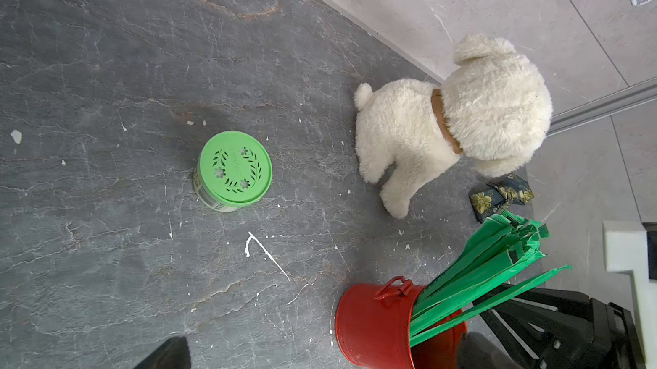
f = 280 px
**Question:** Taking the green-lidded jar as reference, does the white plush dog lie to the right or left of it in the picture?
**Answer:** right

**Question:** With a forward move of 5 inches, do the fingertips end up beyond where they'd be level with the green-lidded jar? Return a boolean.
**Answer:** false

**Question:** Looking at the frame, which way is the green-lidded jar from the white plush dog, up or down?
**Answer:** down

